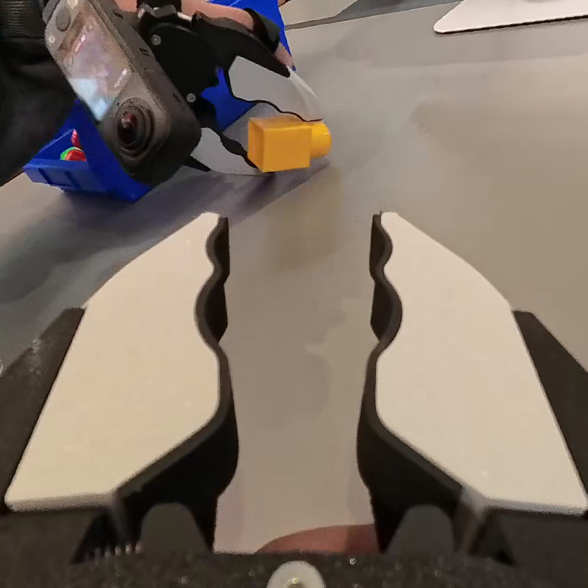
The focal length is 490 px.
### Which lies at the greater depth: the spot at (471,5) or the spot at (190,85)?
the spot at (471,5)

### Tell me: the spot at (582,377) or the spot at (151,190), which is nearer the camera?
the spot at (582,377)

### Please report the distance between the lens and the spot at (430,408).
around 75 millimeters

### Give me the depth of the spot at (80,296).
around 380 millimeters

